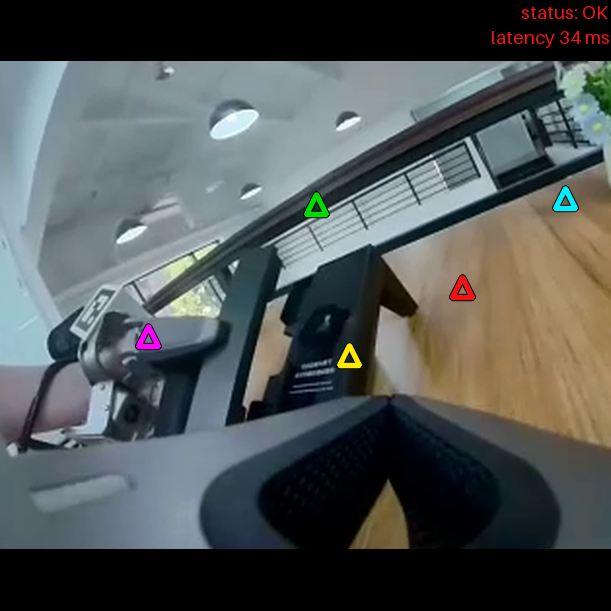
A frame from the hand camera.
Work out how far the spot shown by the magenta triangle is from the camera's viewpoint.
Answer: I'd say 272 millimeters.
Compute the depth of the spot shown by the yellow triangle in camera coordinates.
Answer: Roughly 212 millimeters.
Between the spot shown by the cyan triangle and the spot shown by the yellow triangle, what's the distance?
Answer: Around 408 millimeters, point to point.
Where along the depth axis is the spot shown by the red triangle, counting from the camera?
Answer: 299 millimeters.
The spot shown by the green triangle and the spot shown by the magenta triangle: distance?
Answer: About 599 millimeters.
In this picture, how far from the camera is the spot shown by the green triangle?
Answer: Roughly 765 millimeters.
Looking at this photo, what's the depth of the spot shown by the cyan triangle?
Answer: Approximately 307 millimeters.
